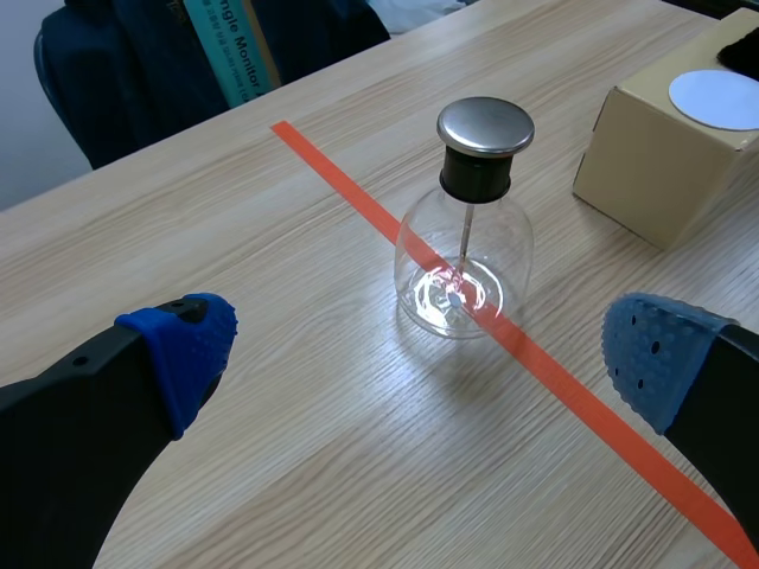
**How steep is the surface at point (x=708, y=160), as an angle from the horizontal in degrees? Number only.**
89

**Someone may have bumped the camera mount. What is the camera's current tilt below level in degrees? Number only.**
53

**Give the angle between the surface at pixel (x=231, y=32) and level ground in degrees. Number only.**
78

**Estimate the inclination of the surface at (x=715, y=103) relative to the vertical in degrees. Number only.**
88

